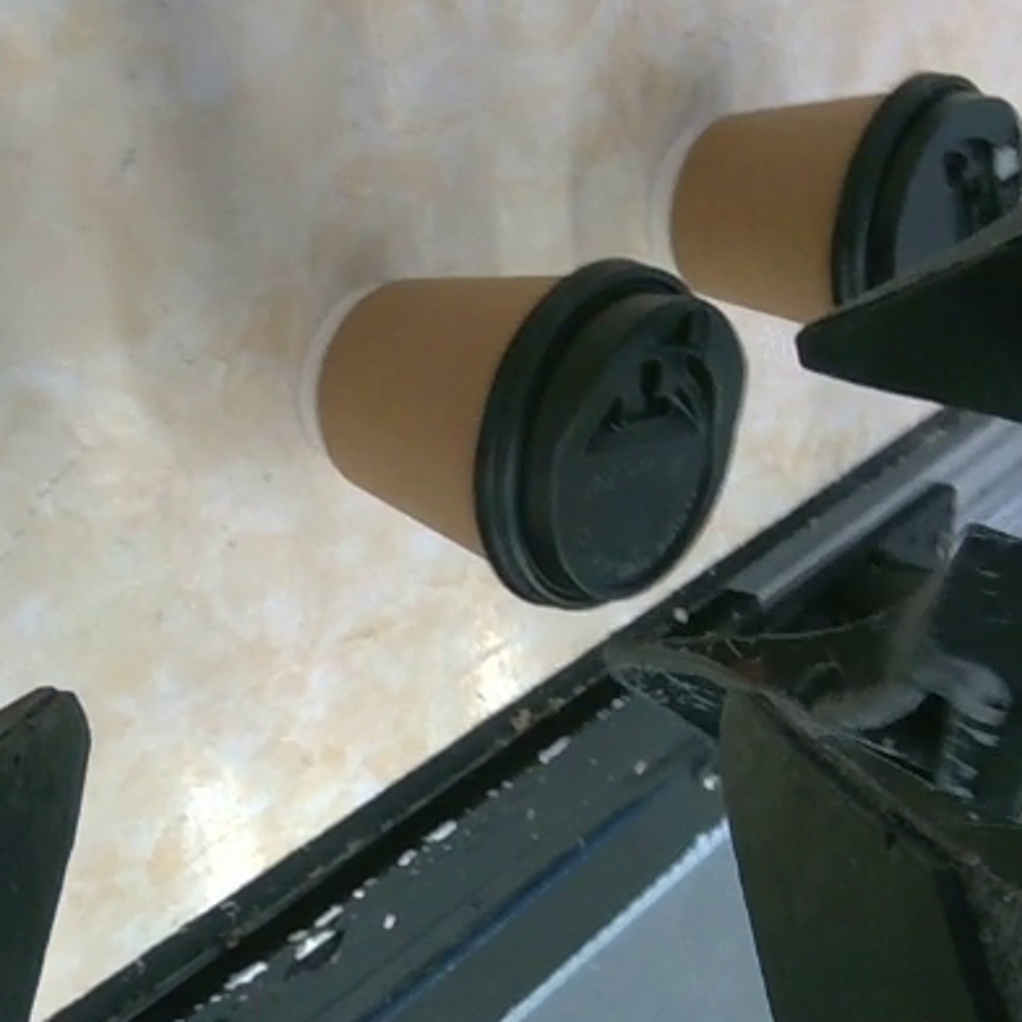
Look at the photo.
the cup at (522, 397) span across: 3.1 in
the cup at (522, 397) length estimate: 4.5 in
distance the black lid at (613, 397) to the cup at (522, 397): 0.9 in
